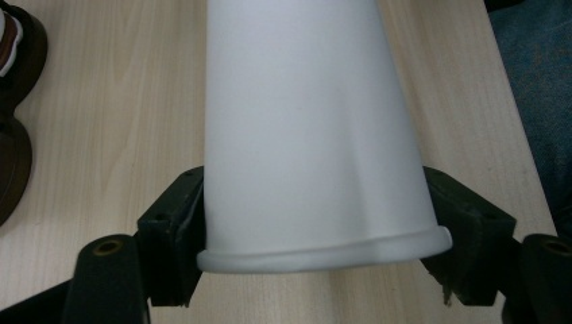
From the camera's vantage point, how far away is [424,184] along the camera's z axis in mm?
73

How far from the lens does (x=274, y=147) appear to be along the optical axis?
66 mm

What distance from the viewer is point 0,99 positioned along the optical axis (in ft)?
0.765

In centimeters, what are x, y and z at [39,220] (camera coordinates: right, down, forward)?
(-17.7, 4.2, 20.9)

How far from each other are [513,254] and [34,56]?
0.330 metres

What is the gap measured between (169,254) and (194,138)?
13.9 cm

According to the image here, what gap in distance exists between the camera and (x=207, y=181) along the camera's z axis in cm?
7.6

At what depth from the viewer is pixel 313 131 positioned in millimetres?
66

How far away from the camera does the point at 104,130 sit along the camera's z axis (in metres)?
0.216

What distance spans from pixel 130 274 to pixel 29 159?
235mm

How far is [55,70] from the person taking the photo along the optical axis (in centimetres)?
24.3

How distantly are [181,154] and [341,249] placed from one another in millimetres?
160

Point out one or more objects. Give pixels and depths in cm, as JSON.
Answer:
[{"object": "white cup", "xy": [310, 128], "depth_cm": 6.6}]

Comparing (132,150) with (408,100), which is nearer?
(408,100)

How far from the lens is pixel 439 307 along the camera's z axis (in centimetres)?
14.3

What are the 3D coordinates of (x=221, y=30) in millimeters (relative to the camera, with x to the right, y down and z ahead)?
(-17, -34, 76)

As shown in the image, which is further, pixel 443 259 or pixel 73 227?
pixel 73 227

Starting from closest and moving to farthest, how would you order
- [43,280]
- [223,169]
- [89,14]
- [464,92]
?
[223,169], [464,92], [43,280], [89,14]
